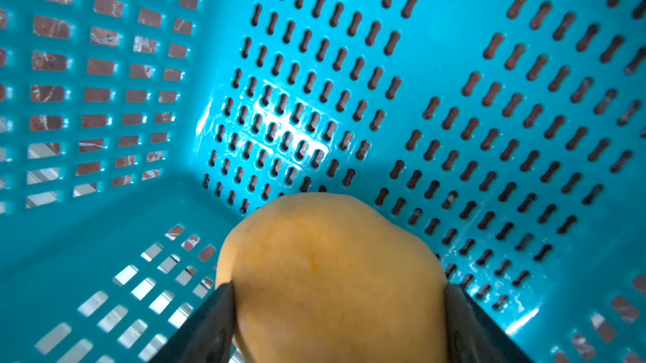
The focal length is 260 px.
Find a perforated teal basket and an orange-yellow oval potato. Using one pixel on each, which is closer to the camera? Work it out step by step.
Perforated teal basket: at (464, 66), depth ≈ 10.8 cm
Orange-yellow oval potato: at (339, 280), depth ≈ 8.1 cm
Compare the depths: 8.1 < 10.8
Answer: orange-yellow oval potato
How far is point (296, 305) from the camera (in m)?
0.080
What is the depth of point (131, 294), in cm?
11.9
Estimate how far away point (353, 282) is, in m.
0.080
